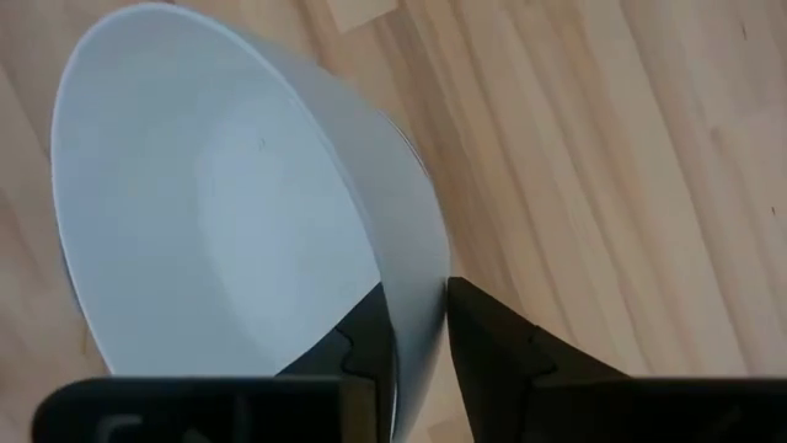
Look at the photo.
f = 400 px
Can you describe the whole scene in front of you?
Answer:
A white bowl is tilted on its side, with its rim between the dark fingers of my gripper. Behind it is a light brown wooden surface with visible grain. The inside of the bowl looks empty.
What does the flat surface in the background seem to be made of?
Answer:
It seems to be made of wood.
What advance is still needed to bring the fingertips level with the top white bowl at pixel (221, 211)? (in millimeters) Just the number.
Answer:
55
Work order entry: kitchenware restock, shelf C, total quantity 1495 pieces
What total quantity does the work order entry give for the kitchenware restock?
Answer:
The entry gives a total quantity of 1495 pieces.
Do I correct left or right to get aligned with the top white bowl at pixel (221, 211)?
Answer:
left
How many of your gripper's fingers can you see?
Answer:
I can see two gripper fingers.
